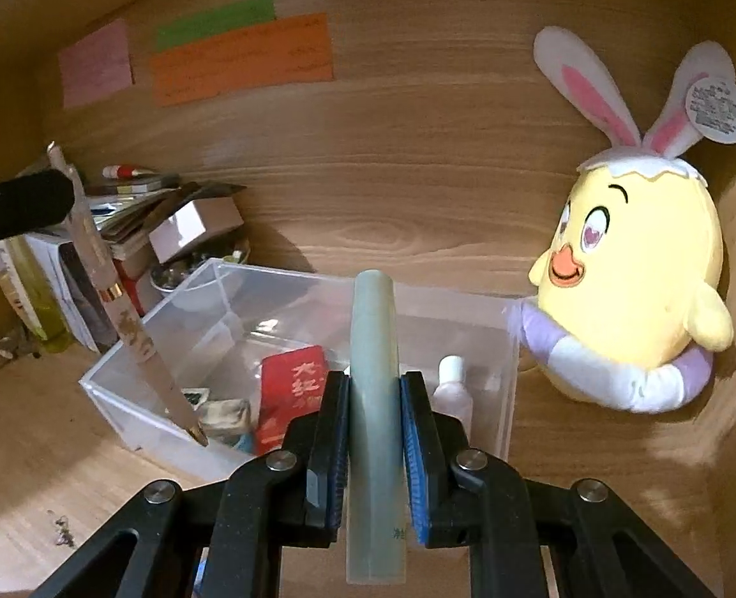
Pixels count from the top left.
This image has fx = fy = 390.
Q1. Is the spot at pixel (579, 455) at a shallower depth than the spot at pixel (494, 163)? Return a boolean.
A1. true

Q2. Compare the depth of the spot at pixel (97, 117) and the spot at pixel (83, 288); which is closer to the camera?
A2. spot at pixel (83, 288)

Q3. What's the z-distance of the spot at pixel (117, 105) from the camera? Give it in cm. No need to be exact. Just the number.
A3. 36

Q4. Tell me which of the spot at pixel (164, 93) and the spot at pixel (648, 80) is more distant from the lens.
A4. spot at pixel (164, 93)

